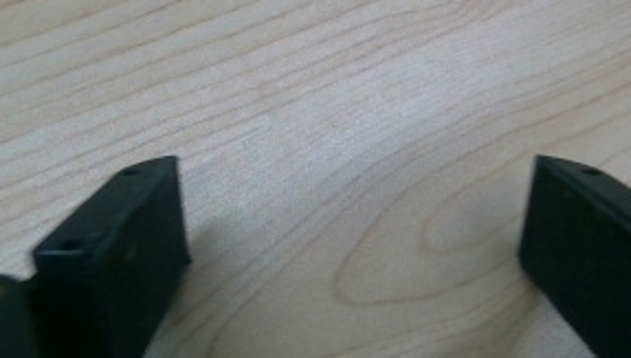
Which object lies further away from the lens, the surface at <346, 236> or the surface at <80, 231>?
surface at <346, 236>
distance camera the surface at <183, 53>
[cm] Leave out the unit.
12.7
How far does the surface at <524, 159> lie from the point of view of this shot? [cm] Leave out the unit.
11.3
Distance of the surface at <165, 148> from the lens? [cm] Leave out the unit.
11.5
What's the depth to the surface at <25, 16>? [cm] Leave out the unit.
13.3
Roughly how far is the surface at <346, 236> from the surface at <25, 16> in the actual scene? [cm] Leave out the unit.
10.7
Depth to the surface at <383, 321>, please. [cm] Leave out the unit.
9.7
